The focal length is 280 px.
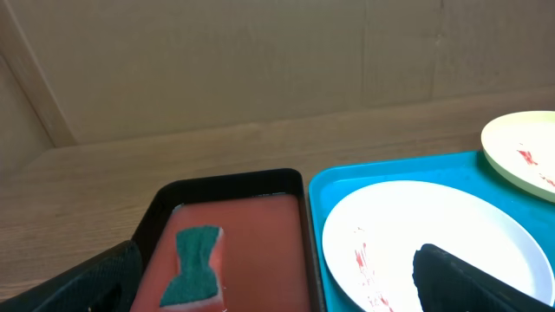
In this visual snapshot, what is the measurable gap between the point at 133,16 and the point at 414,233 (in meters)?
0.574

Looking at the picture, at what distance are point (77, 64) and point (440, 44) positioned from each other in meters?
0.717

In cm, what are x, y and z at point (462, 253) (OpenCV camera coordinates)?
(17.6, 9.3, 26.7)

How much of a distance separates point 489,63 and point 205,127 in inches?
23.81

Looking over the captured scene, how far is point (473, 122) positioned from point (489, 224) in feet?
0.931

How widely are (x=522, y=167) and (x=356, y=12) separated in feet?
1.189

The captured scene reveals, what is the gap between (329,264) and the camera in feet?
0.840

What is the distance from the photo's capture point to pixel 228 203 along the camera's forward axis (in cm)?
37.8

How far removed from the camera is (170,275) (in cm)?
28.9

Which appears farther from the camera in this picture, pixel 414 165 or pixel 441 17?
pixel 441 17

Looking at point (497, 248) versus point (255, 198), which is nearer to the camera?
point (497, 248)

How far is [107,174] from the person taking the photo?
1.660ft

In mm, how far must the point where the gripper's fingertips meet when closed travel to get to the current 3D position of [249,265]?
211

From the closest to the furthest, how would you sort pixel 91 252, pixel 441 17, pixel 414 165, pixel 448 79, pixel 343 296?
pixel 343 296, pixel 91 252, pixel 414 165, pixel 441 17, pixel 448 79

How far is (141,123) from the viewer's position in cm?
61.9

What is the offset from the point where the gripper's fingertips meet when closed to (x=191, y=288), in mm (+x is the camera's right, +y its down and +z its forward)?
(-75, 81, 149)

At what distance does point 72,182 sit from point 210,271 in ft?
1.282

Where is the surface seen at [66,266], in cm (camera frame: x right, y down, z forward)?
(-24.8, 12.8, 32.5)

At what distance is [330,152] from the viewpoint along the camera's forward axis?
0.467 m

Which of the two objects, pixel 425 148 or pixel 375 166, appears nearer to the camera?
pixel 375 166

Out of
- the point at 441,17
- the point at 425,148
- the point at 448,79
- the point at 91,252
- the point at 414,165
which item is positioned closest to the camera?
the point at 91,252

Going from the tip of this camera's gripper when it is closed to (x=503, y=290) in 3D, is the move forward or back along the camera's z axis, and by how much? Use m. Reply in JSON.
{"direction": "back", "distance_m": 0.032}

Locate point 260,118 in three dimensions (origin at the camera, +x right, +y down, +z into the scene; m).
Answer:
(-0.039, -0.084, 0.617)

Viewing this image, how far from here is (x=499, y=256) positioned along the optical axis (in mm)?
258

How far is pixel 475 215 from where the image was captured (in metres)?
0.290

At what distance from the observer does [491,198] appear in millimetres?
325

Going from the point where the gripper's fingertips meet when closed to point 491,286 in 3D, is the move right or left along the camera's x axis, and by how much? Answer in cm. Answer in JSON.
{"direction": "right", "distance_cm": 5.1}
